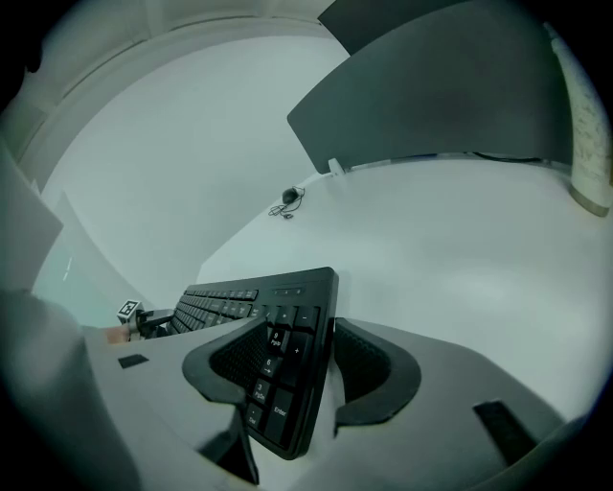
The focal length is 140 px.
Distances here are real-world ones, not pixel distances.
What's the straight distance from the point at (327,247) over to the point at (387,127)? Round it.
29cm

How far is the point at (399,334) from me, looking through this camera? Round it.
7cm

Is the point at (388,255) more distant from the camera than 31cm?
No

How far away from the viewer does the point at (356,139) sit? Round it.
30cm

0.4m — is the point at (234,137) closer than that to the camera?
No

